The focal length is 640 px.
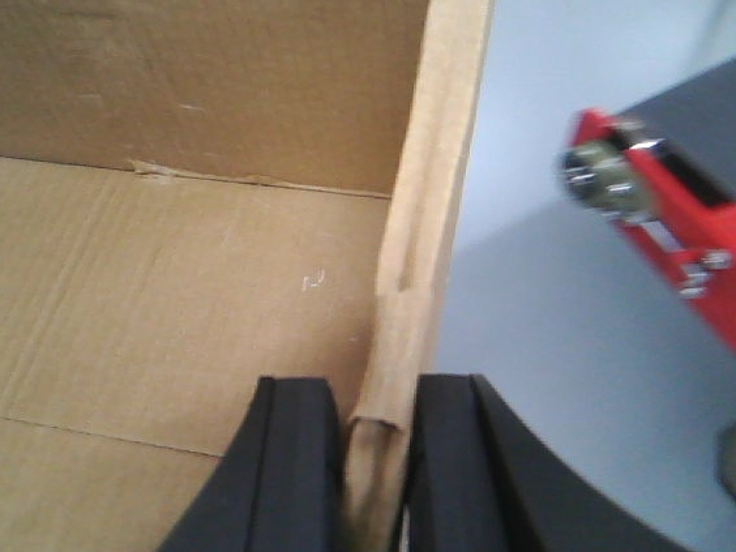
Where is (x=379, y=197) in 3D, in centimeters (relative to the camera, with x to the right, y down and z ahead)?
(0.6, -4.1, 33.9)

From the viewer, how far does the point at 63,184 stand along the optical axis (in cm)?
35.5

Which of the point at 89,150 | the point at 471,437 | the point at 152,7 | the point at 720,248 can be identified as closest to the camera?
the point at 471,437

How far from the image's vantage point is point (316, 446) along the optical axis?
0.288 ft

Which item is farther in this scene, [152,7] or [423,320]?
[152,7]

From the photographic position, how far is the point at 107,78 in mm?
285

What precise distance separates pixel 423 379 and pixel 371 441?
0.043ft

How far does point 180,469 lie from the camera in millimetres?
292

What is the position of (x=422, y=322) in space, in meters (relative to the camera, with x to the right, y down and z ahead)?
(0.009, 0.008, 0.109)

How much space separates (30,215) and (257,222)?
0.415 ft

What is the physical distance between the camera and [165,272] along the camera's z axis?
327 mm

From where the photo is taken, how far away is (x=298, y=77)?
260 mm

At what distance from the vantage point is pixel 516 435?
0.084 meters

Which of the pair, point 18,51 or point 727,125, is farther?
point 727,125

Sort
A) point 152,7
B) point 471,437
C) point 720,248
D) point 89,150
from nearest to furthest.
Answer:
point 471,437
point 152,7
point 89,150
point 720,248

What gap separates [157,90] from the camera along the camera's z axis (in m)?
0.285

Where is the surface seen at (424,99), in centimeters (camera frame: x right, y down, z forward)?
(1.0, -3.2, 11.5)

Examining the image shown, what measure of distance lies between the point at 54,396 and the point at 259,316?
10.2 cm

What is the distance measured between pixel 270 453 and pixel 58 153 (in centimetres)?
32.2

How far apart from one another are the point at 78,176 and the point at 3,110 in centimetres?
5.0

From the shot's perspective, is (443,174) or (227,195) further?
(227,195)

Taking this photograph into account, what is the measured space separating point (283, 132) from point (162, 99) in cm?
5.6

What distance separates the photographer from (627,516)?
2.83 inches
